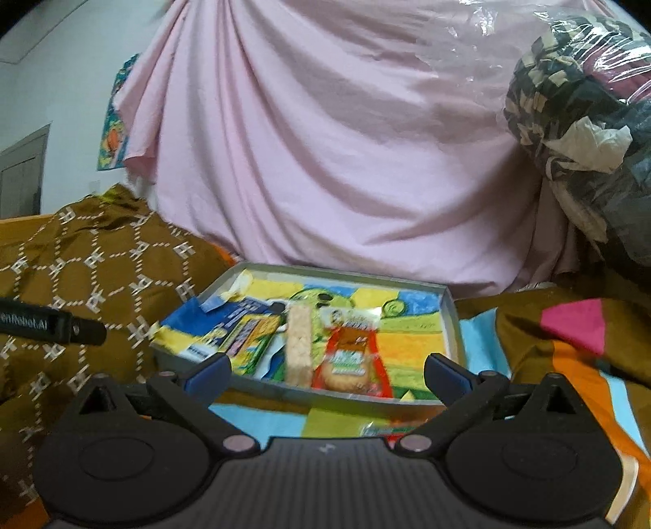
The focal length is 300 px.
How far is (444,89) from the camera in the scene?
1.430 ft

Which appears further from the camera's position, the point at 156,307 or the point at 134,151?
the point at 134,151

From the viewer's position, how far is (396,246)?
1.568 feet

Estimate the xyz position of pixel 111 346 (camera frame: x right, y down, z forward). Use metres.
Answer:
(-0.247, 0.072, 0.272)

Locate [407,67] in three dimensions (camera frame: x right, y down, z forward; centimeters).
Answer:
(15.1, -41.1, 45.5)

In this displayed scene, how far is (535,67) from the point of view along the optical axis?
0.227m

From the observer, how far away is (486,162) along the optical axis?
0.441 m

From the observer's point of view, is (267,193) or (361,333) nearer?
(361,333)

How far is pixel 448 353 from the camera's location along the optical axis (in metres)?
0.346

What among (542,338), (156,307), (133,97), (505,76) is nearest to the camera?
(542,338)

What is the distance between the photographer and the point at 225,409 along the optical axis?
0.273 meters

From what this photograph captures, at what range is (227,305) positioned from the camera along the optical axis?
0.438 metres

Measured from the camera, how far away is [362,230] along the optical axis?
0.485 meters

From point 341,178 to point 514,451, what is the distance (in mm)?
488

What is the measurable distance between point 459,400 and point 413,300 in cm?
39.1

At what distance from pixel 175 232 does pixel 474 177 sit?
502mm

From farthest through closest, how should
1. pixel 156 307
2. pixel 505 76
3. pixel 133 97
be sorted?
pixel 133 97 → pixel 505 76 → pixel 156 307

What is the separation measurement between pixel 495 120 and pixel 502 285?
11.60 inches

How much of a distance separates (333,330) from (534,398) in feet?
1.010

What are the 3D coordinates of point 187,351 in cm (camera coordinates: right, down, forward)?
(-16.1, 7.8, 31.1)

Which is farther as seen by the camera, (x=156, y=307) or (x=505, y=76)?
(x=505, y=76)

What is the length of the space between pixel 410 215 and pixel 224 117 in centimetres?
39.0

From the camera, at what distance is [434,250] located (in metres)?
0.470
